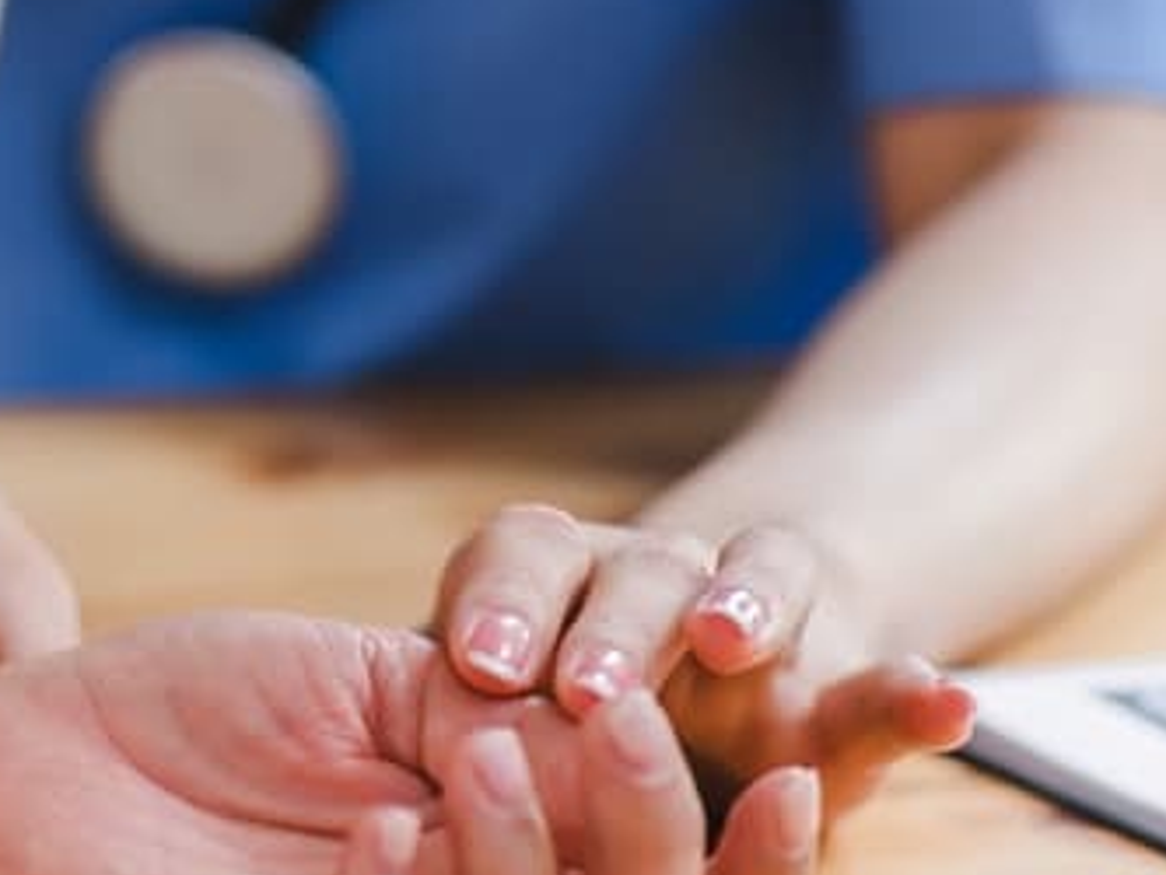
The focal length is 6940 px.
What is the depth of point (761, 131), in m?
1.253
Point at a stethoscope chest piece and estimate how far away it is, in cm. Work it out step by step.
Location: (215, 159)
Endpoints: (106, 75), (320, 243)
Size in pixels = sqrt((320 - 106)^2 + (243 - 75)^2) = 272 px
Physical size: about 4.7 cm
Depth = focal length * physical size / size in pixels = 6940 * 4.7 / 272 = 119.9 cm
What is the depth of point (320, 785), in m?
0.835
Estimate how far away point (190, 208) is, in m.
1.205
